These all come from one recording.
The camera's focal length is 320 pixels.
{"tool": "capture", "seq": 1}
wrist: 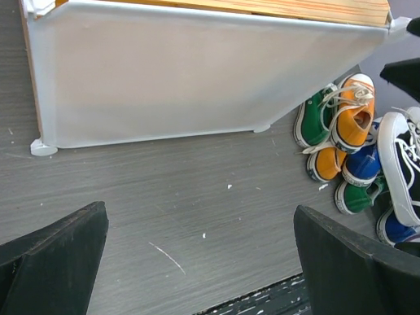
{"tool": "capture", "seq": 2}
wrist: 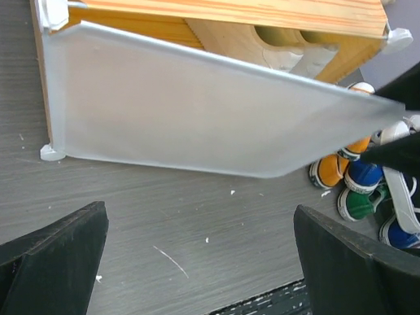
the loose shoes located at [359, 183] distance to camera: 0.673 meters.
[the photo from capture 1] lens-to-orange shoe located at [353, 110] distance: 0.663 meters.
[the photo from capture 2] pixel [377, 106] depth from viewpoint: 0.370 meters.
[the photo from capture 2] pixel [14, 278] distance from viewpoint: 0.072 meters.
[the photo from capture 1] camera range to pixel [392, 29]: 0.391 meters.
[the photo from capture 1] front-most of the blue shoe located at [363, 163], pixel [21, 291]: Pixel [21, 291].
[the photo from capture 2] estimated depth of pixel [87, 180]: 0.505 meters.
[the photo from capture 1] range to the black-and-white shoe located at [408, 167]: 0.654 meters.
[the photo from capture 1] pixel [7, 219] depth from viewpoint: 0.429 meters.
